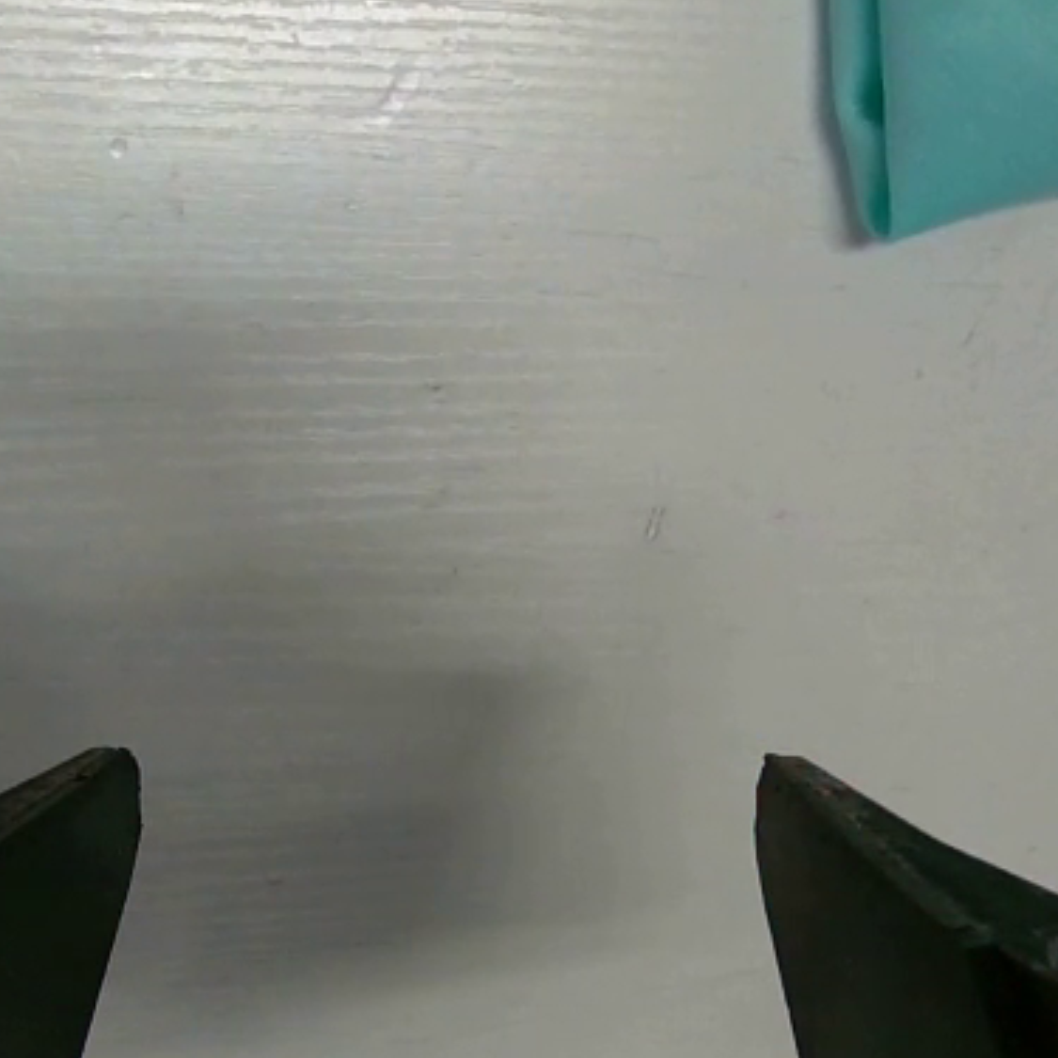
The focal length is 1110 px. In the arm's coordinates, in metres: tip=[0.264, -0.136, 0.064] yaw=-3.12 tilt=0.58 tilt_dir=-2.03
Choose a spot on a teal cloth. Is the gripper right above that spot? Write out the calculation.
Teal cloth: at (994, 86)
Spot straight below the gripper: (363, 638)
Gap right in the image ≈ 0.104 m
Gap up in the image ≈ 0.091 m
Image right, in the arm's axes = (cos(yaw), sin(yaw)) = (cos(-3.12), sin(-3.12)) = (-1.000, -0.022)
Image up, in the arm's axes = (-sin(yaw), cos(yaw)) = (0.022, -1.000)
Move = gap right * image right + gap up * image up = 0.104 * (-1.000, -0.022) + 0.091 * (0.022, -1.000) = (-0.102, -0.093) m
Target = tip + move = (0.264, -0.136) + (-0.102, -0.093) = (0.162, -0.229) m
Length of the move = sqrt((-0.102)^2 + (-0.093)^2) = 0.138 m
Lined up (within 0.02 m)? 0.138 >= 0.02, so no
